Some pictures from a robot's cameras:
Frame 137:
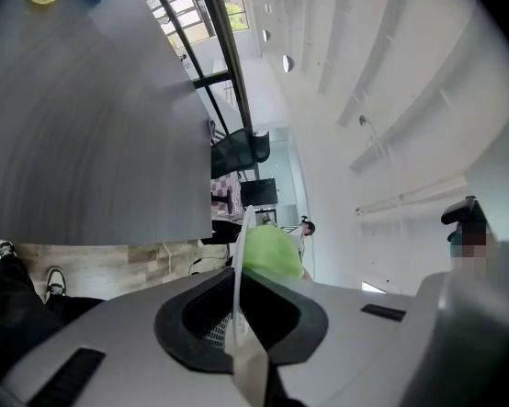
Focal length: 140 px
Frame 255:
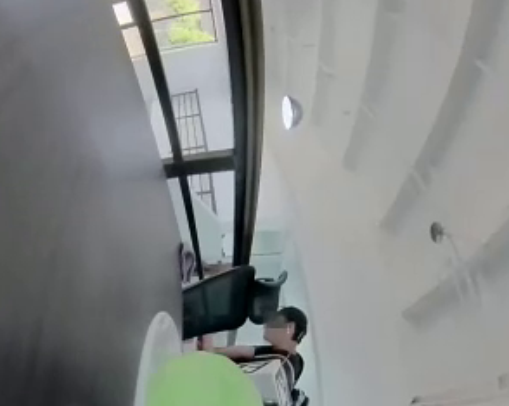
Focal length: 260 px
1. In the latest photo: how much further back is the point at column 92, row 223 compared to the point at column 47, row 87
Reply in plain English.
About 38 mm further away.
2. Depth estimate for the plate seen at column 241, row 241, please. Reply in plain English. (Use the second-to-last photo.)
116 mm, roughly.
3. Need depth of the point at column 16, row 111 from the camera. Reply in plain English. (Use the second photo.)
119 mm.
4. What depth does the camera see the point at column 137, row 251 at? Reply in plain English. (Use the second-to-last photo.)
Close to 766 mm.
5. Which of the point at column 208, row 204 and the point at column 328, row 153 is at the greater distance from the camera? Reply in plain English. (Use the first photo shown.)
That's the point at column 328, row 153.
